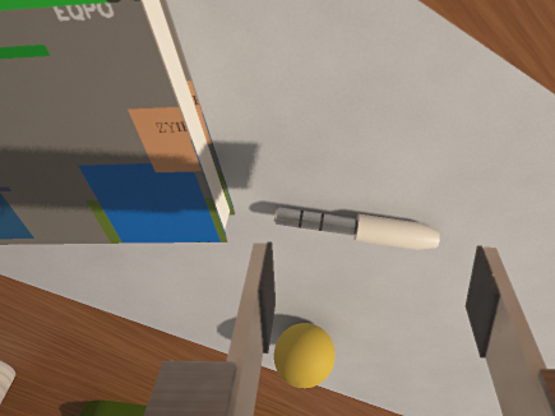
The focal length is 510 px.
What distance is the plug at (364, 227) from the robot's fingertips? 0.052 meters
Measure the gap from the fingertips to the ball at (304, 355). 0.108 meters
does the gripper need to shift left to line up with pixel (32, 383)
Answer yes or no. yes
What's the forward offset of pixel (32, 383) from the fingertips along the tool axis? 0.102 meters
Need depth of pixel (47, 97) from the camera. 0.143 meters
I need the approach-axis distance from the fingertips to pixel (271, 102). 0.047 meters
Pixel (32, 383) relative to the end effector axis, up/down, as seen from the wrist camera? down by 0.182 meters
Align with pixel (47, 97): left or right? left
